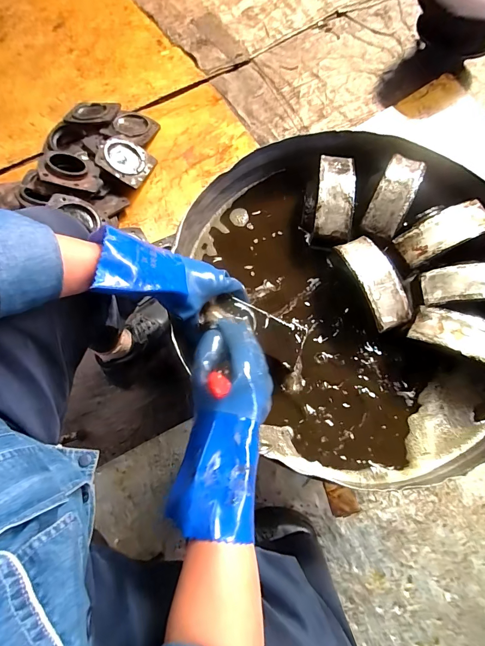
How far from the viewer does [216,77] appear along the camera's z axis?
52.55 inches

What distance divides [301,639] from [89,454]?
1.056 feet

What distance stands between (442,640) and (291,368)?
2.274 feet

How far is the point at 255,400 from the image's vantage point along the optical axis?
1.197 feet

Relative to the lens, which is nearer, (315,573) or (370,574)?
(315,573)

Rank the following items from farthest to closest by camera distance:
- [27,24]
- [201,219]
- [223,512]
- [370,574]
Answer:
[27,24], [370,574], [201,219], [223,512]

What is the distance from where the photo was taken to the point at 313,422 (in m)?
0.53

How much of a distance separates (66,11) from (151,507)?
2.33m

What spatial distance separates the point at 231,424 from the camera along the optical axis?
1.167ft

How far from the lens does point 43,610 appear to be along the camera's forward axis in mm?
194

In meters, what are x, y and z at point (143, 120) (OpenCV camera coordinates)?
(-0.363, -0.741, 1.229)

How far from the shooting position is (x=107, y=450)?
32.26 inches

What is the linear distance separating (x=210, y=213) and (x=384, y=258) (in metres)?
0.32

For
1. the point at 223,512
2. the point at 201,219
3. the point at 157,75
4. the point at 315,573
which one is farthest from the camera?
the point at 157,75

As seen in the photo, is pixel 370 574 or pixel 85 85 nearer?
pixel 370 574

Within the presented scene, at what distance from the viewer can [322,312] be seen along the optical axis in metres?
0.58

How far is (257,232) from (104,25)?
5.487 feet

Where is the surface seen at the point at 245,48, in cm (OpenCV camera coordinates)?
(1.3, -114.5, 140.5)

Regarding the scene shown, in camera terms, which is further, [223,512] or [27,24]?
[27,24]

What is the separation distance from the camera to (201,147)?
1204mm

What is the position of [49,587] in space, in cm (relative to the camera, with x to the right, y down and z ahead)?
(-11.6, 15.9, 20.2)

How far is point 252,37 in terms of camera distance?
1431 mm

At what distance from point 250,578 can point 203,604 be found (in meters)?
0.05
